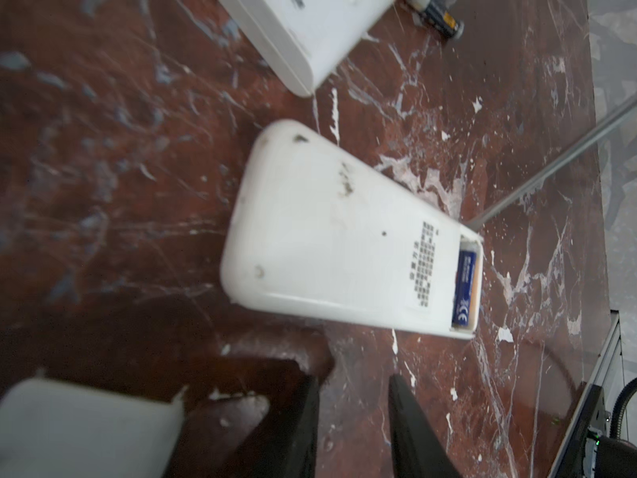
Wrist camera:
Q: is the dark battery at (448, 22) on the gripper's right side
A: Yes.
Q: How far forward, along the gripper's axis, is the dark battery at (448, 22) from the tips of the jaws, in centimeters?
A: Approximately 12cm.
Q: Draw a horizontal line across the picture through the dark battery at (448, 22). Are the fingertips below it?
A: Yes.
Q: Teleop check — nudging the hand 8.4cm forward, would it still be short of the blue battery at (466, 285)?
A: No.
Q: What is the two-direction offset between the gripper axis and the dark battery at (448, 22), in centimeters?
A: Right 6cm / up 12cm.
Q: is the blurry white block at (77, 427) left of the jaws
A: Yes.
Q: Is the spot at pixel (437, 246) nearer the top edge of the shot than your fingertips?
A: Yes.
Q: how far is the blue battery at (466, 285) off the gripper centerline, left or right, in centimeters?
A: Right 5cm.
